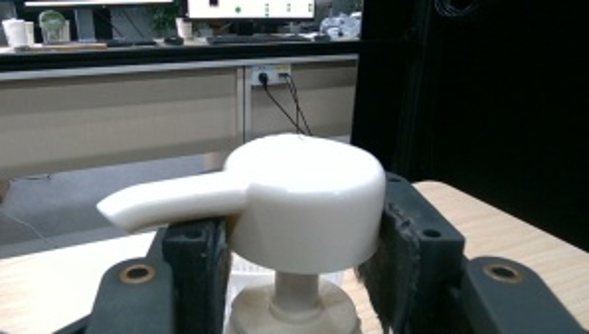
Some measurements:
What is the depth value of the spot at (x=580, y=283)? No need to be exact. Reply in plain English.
The image puts the spot at (x=580, y=283) at a depth of 48 cm.
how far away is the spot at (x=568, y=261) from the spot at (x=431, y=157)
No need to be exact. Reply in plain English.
The estimated distance from the spot at (x=568, y=261) to the spot at (x=431, y=157) is 107 cm.
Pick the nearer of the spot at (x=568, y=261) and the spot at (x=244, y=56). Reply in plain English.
Between the spot at (x=568, y=261) and the spot at (x=244, y=56), the one more in the foreground is the spot at (x=568, y=261).
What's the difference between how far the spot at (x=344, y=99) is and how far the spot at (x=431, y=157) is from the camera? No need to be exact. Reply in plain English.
With the spot at (x=431, y=157) set to zero depth, the spot at (x=344, y=99) sits at 38 cm.
